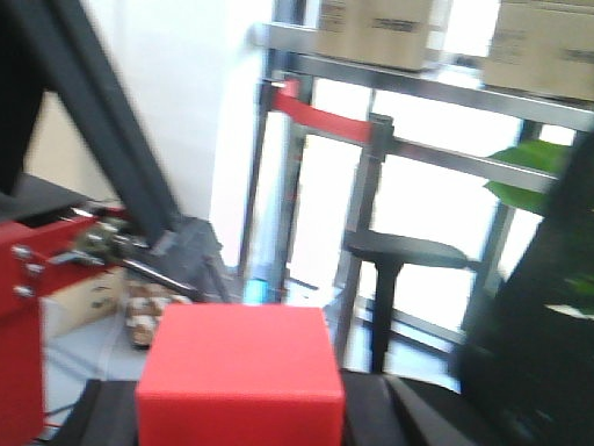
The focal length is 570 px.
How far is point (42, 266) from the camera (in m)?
0.745
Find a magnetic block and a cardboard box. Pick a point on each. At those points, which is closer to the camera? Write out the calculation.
Magnetic block: at (240, 400), depth ≈ 8.5 cm
Cardboard box: at (398, 34), depth ≈ 131.2 cm
Compare the depths: 8.5 < 131.2
Answer: magnetic block
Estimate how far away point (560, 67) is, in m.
1.126
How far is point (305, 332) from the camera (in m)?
0.102
